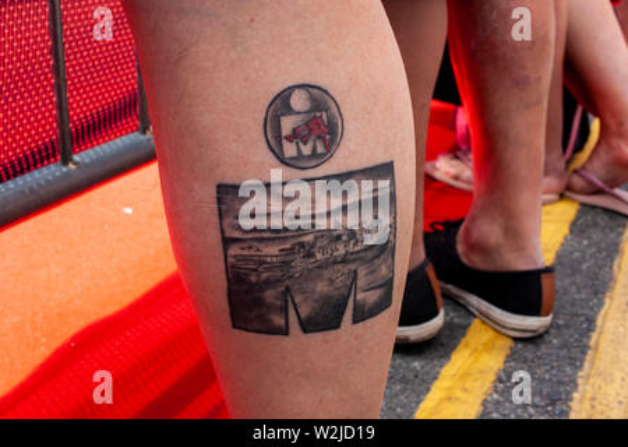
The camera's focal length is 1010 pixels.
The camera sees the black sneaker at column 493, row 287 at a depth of 1.3 meters.
